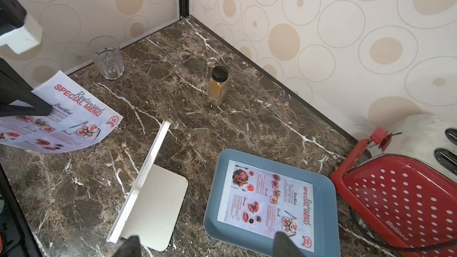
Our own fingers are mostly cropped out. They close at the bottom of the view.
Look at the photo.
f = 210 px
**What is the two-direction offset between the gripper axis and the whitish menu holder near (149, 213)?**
The in-plane displacement from the gripper axis to the whitish menu holder near (149, 213) amounts to 12.2 cm left and 25.6 cm down.

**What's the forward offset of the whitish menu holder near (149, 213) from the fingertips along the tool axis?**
The whitish menu holder near (149, 213): 24.7 cm.

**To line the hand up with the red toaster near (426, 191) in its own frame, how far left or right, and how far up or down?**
To line the gripper up with the red toaster near (426, 191) in its own frame, it should move 36.1 cm right and 15.4 cm down.

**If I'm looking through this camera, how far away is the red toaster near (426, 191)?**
The red toaster near (426, 191) sits about 34.1 cm away.

